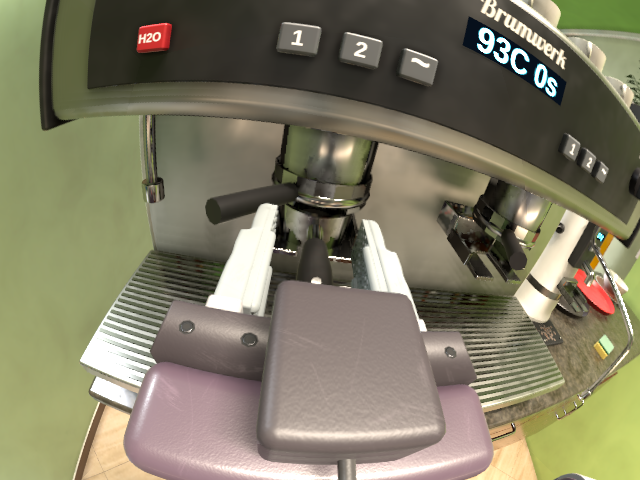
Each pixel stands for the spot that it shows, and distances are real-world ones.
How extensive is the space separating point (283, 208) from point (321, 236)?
0.046 metres

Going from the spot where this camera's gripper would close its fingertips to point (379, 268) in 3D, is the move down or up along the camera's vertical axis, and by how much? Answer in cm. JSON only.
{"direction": "down", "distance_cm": 1.8}

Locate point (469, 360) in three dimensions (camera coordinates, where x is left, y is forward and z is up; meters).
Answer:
(-0.048, 0.069, -0.039)

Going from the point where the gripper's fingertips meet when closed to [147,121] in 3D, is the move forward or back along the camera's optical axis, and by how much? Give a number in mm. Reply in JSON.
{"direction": "forward", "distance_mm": 29}

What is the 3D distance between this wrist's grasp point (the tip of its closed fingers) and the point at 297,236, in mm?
72

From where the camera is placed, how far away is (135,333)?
251 mm

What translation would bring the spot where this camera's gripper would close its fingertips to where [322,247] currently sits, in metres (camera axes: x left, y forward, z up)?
(-0.004, 0.029, -0.010)

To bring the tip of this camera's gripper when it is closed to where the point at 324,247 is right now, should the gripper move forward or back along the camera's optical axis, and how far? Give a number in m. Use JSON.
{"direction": "forward", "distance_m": 0.032}

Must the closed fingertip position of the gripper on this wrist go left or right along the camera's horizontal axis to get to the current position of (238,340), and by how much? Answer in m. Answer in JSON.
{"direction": "left", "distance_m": 0.019}

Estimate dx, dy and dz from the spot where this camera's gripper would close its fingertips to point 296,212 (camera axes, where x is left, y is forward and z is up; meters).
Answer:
(0.017, 0.058, 0.018)

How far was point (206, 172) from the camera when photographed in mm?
312

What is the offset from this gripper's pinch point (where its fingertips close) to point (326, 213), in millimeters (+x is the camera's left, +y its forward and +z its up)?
(-9, 120, 23)

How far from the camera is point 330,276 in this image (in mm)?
164

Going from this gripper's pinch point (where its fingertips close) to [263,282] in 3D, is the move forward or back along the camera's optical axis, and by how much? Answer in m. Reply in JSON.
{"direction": "back", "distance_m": 0.059}

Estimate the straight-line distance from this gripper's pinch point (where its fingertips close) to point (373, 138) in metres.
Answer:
0.071

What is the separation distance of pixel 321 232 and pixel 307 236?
12 millimetres

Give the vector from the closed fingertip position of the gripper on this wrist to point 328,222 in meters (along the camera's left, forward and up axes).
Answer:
(-0.009, 0.060, 0.009)

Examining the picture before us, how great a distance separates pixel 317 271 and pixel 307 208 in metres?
0.131

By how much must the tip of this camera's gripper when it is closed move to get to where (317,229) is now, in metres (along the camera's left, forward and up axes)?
(0.000, 0.053, 0.003)

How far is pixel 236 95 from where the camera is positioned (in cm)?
13.7
